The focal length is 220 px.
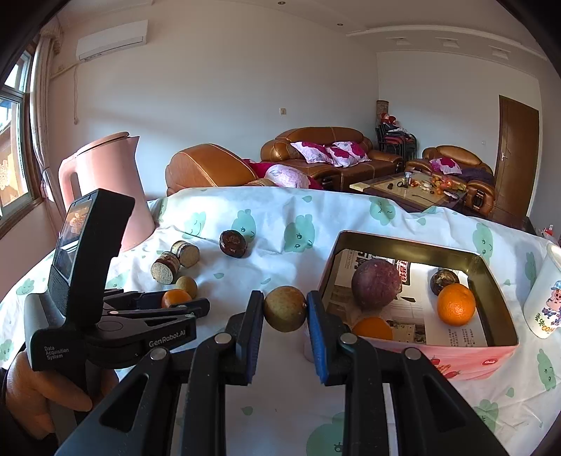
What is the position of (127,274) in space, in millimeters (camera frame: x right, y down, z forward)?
(-234, 50, 261)

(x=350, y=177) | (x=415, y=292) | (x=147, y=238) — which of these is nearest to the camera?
(x=415, y=292)

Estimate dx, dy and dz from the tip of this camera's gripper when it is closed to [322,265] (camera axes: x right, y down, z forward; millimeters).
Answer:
(49, -6, 145)

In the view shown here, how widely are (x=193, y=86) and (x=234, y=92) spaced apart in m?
0.498

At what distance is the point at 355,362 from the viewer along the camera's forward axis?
0.062 metres

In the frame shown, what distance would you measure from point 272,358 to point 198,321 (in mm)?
88

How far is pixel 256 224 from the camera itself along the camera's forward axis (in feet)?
1.051

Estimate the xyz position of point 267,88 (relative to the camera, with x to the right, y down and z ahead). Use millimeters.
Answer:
(-199, -1938, 2222)

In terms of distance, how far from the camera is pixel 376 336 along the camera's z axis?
0.141 meters

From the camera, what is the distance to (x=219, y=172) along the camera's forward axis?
113.6cm

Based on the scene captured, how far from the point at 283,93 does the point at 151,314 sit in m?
3.019

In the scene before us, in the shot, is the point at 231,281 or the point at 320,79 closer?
the point at 231,281

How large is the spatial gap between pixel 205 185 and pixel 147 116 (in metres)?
1.356

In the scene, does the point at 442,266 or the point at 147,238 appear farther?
the point at 147,238

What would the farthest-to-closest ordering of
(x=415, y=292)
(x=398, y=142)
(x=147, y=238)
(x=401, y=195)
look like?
(x=398, y=142)
(x=401, y=195)
(x=147, y=238)
(x=415, y=292)

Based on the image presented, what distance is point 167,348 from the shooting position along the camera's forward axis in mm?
112

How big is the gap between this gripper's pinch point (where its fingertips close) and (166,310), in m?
0.097

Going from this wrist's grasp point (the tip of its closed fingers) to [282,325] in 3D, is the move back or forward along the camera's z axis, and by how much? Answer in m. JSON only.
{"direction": "back", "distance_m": 0.022}

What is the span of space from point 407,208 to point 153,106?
8.017 ft

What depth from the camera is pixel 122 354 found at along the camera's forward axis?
8.0 centimetres

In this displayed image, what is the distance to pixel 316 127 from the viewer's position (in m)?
2.909

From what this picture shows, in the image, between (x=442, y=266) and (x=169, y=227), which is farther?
(x=169, y=227)

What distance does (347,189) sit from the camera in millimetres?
2262

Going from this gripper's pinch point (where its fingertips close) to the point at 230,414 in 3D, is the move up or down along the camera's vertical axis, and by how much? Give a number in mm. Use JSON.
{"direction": "down", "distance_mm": 90}

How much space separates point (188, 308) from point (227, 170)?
1109 millimetres

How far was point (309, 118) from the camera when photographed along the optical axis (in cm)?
277.0

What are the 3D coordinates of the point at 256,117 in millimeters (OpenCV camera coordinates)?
(-323, -1527, 2327)
